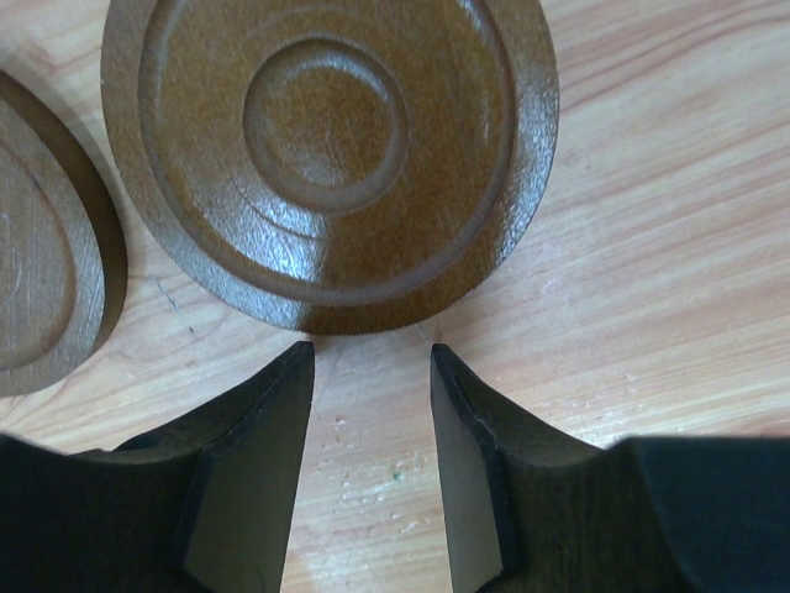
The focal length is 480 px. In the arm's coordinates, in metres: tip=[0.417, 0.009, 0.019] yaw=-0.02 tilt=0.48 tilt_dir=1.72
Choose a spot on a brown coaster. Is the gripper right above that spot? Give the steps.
Brown coaster: pixel (338, 161)
Going straight down, the gripper lands at: (372, 351)
Error right in the image ~ -0.006 m
Error up in the image ~ 0.060 m
Image right, in the arm's axes = (cos(yaw), sin(yaw)) = (cos(-0.02), sin(-0.02)) = (1.000, -0.020)
Image up, in the arm's axes = (-sin(yaw), cos(yaw)) = (0.020, 1.000)
Move = error right * image right + error up * image up = -0.006 * (1.000, -0.020) + 0.060 * (0.020, 1.000) = (-0.005, 0.060) m
Target = tip + move = (0.417, 0.009) + (-0.005, 0.060) = (0.412, 0.069) m
Distance to move = sqrt((-0.005)**2 + 0.060**2) = 0.060 m
Lined up (within 0.02 m)? 0.060 >= 0.02, so no
